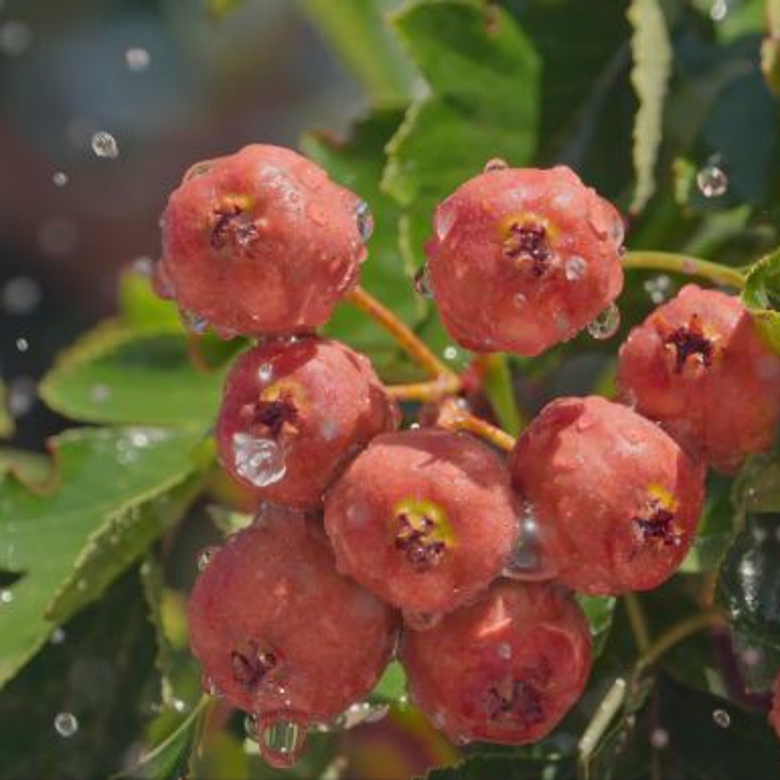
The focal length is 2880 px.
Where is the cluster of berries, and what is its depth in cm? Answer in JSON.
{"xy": [432, 487], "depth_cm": 18.5}
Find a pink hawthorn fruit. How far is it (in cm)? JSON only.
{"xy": [286, 627], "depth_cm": 18.7}
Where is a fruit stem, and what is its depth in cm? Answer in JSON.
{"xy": [685, 266], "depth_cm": 21.0}
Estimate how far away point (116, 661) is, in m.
0.231
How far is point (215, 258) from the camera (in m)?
0.190
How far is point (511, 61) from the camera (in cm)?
23.8
